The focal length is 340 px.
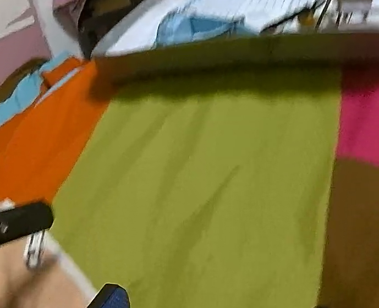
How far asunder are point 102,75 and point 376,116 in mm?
262

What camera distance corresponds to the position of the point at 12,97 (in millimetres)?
967

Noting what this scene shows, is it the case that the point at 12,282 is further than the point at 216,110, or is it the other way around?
the point at 216,110

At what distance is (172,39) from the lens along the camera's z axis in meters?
0.287

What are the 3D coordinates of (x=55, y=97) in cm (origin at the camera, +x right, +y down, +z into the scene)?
(-16.5, -7.1, 38.5)

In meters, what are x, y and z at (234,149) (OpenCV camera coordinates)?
(0.033, -0.004, 0.245)

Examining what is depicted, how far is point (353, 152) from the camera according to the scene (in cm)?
20.9

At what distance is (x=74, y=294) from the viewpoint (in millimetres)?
197

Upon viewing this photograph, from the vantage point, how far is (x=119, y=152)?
28.2 cm

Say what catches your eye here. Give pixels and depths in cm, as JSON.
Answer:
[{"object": "grey tray", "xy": [287, 50], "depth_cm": 24.8}]

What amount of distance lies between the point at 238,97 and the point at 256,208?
104 millimetres

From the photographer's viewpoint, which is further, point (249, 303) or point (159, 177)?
point (159, 177)

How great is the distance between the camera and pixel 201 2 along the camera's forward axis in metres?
0.430

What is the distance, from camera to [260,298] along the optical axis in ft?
0.541

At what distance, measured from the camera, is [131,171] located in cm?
26.2

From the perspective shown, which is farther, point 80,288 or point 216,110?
point 216,110

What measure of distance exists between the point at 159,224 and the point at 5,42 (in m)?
1.137

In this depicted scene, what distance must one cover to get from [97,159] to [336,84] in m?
0.207
